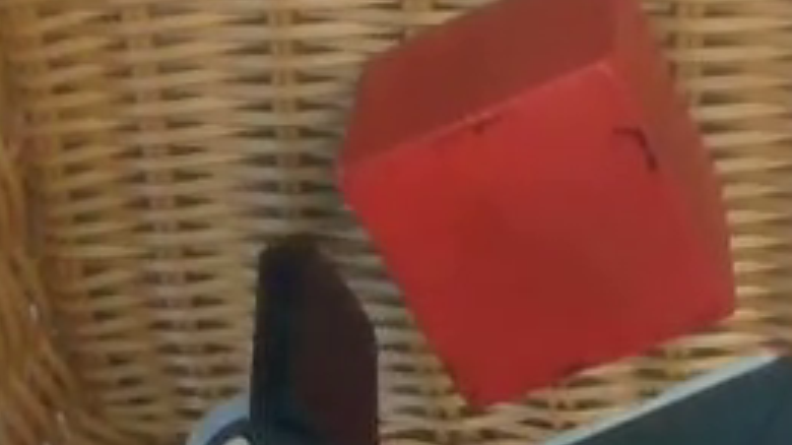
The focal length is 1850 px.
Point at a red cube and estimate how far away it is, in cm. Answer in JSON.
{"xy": [525, 172], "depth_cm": 28.9}
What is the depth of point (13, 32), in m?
0.344
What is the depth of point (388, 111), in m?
0.306
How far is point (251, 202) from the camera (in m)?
0.358
